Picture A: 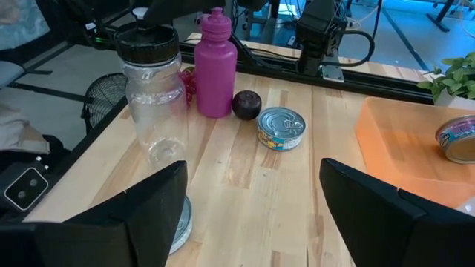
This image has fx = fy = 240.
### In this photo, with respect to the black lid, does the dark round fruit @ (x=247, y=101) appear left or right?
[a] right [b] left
a

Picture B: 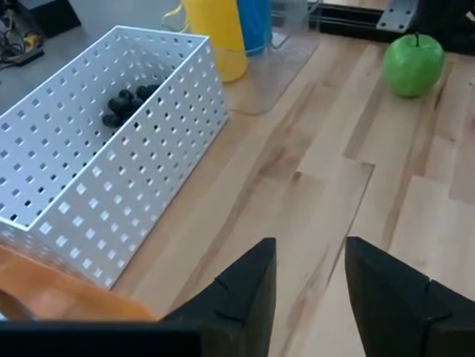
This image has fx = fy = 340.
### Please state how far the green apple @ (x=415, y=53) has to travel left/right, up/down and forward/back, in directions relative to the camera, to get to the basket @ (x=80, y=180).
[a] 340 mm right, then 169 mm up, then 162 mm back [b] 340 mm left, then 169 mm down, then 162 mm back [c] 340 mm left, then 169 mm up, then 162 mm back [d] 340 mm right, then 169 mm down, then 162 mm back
b

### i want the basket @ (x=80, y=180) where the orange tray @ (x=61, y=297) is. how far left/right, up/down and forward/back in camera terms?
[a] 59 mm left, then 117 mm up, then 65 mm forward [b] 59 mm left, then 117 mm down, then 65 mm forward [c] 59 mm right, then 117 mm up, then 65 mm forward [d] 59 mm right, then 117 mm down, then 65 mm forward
b

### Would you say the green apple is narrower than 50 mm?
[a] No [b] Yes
a

